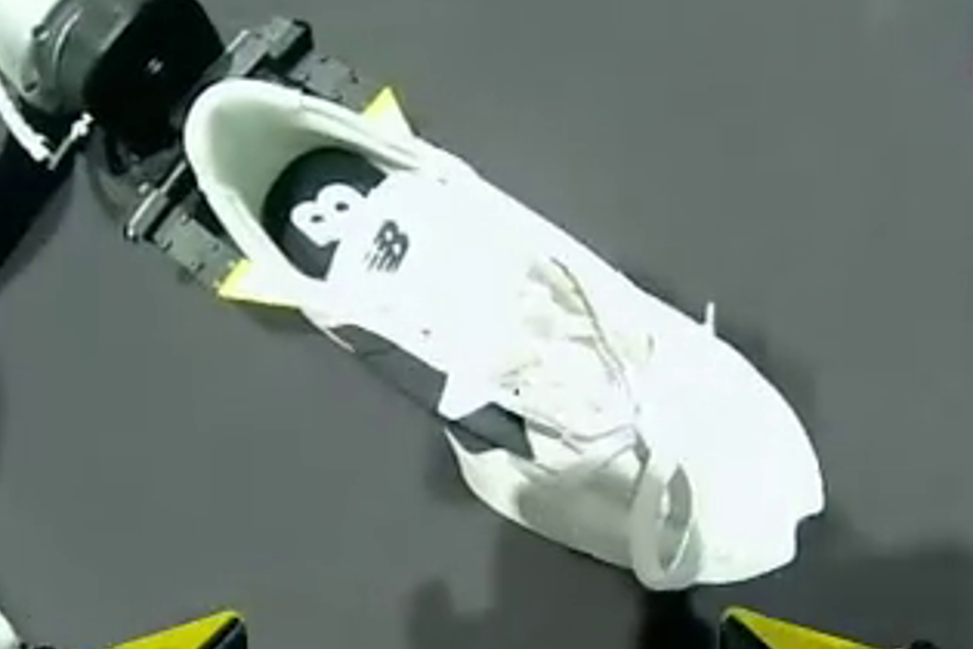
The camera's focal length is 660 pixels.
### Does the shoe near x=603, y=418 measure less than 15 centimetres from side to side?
Yes.

